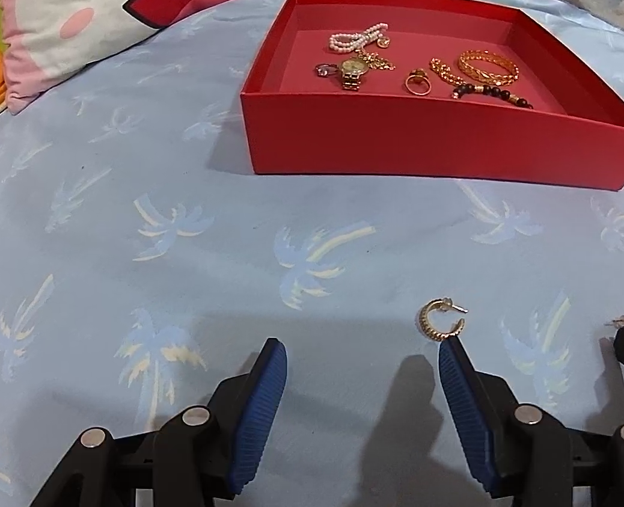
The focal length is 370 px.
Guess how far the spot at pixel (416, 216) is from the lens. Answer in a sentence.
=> The distance between the camera and the spot at pixel (416, 216) comes out to 17.3 cm.
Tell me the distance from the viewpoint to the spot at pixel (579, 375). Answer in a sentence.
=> From the viewpoint of this photo, the spot at pixel (579, 375) is 11.8 cm away.
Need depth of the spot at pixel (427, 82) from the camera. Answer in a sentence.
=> Along the camera's viewing axis, the spot at pixel (427, 82) is 24.8 cm out.
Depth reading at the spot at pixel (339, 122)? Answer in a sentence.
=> From where the picture was taken, the spot at pixel (339, 122) is about 16.6 cm away.
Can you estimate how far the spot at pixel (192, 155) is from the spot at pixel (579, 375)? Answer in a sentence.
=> The estimated distance from the spot at pixel (192, 155) to the spot at pixel (579, 375) is 23.0 cm.
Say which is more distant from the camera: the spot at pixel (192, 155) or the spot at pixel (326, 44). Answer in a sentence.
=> Between the spot at pixel (192, 155) and the spot at pixel (326, 44), the more distant from the lens is the spot at pixel (326, 44).
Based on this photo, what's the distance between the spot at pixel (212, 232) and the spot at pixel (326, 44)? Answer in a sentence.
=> The distance from the spot at pixel (212, 232) to the spot at pixel (326, 44) is 23.3 cm.
